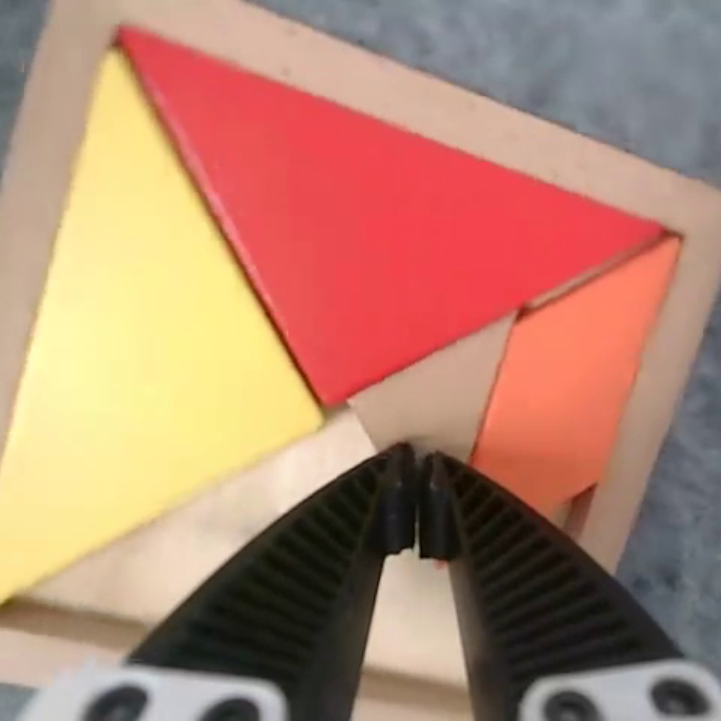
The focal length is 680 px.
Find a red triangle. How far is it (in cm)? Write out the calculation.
Location: (385, 241)
Edge pixels: (302, 366), (392, 127)
Size in pixels = √((392 − 302)² + (366 − 127)²) = 255 px
Physical size ≈ 4.8 cm
Distance from the camera = focal length × physical size ÷ size in pixels = 680 × 4.8 ÷ 255 = 12.8 cm
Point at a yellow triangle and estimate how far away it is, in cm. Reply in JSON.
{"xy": [161, 383], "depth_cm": 12.8}
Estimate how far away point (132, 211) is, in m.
0.124
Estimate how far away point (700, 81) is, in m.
0.135
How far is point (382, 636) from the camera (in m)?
0.142
